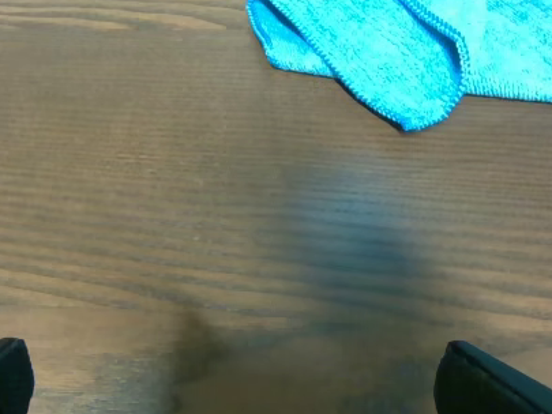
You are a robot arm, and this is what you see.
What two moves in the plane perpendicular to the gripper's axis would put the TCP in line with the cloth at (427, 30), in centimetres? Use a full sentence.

Move the gripper 10.9 cm to the right and 5.3 cm up.

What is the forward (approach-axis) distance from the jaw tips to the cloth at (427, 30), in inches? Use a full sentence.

Measured along the approach axis, the fingertips are short of the cloth at (427, 30) by 7.5 in.

